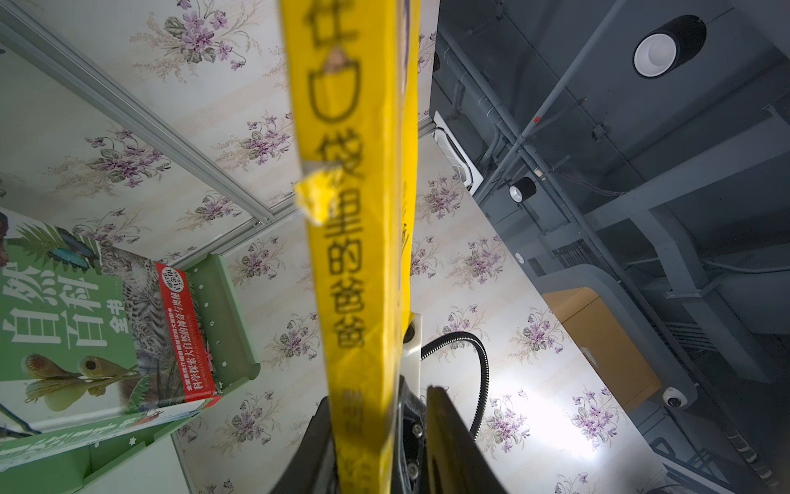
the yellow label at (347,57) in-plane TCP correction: Left 1 cm / up 9 cm
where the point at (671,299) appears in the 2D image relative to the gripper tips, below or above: Above
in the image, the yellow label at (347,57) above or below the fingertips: Above
